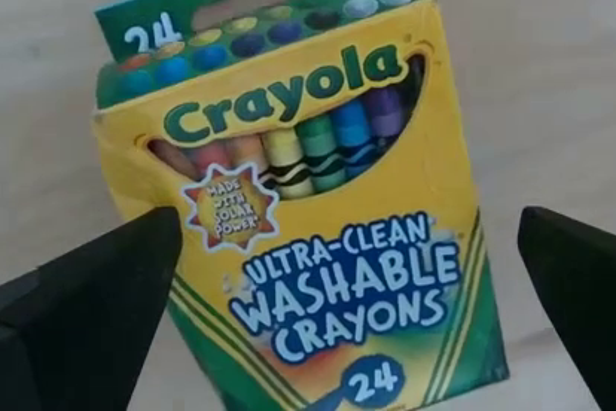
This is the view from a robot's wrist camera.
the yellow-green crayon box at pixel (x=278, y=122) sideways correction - 16 millimetres to the left.
